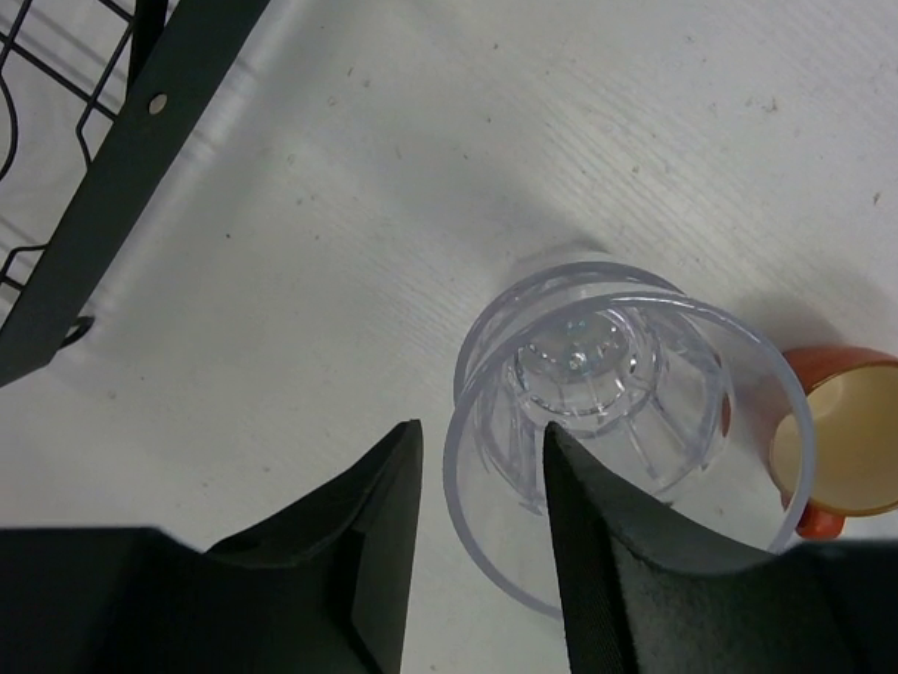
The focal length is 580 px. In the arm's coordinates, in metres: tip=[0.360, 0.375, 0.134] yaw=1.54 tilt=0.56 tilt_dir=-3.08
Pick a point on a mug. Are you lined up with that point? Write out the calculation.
Mug: pixel (876, 404)
Spot straight below the gripper: (495, 286)
Gap right in the picture ≈ 0.148 m
Gap up in the picture ≈ -0.032 m
Picture right, in the arm's axes = (cos(yaw), sin(yaw)) = (cos(1.54), sin(1.54)) = (0.031, 1.000)
Picture up, in the arm's axes = (-sin(yaw), cos(yaw)) = (-1.000, 0.031)
Move = gap right × picture right + gap up × picture up = 0.148 × (0.031, 1.000) + (-0.032) × (-1.000, 0.031) = (0.037, 0.147) m
New position = tip + move = (0.360, 0.375) + (0.037, 0.147) = (0.397, 0.522) m
Distance to move = √(0.037² + 0.147²) = 0.152 m
Lined up (within 0.02 m)? 0.152 ≥ 0.02, so no
